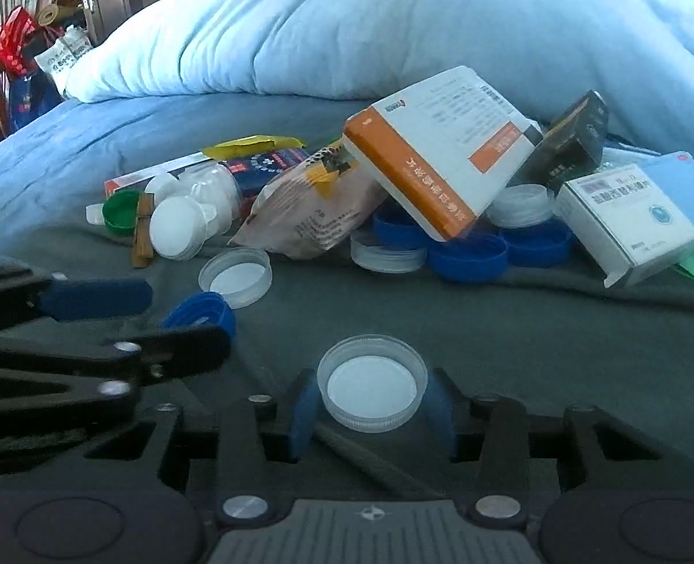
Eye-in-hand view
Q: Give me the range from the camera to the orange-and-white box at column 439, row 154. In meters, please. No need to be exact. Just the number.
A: 0.20
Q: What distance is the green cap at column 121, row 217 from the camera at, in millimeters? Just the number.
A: 282
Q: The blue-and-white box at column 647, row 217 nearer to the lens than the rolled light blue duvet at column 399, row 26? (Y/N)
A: Y.
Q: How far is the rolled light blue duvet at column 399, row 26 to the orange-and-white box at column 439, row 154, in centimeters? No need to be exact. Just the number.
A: 31
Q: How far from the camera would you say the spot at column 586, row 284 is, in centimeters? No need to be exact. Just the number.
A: 19
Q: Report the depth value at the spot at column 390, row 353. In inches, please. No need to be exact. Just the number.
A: 6
